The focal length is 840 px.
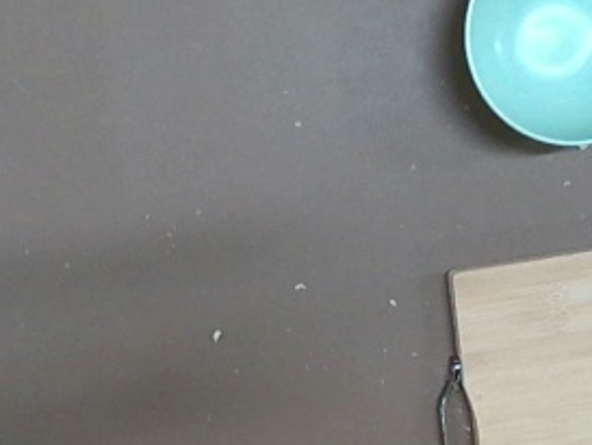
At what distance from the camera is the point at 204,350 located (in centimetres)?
57.4

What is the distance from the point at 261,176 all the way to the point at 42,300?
0.173 meters

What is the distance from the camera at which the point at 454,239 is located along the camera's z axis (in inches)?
22.43

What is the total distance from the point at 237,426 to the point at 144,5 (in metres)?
0.289

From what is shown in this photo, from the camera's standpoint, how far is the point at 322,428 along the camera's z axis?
0.582 m

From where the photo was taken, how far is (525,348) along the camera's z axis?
56.7cm

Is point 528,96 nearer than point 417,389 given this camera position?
Yes

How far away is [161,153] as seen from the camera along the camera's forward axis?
561 millimetres

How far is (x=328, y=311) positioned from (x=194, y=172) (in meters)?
0.130

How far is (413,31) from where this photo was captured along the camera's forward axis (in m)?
0.556

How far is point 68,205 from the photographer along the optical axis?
0.563 metres

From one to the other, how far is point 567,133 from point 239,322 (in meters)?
0.243

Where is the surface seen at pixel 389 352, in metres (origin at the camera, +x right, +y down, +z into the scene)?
(0.064, 0.090, 0.577)

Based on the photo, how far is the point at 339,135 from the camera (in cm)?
56.2

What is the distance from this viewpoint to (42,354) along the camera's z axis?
1.880 ft

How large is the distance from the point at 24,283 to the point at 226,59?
0.666 ft

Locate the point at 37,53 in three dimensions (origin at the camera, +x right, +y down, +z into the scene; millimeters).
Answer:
(-168, -109, 553)

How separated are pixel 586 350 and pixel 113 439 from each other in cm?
33.3

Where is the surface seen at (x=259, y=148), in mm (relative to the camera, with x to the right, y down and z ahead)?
(-25, -48, 562)
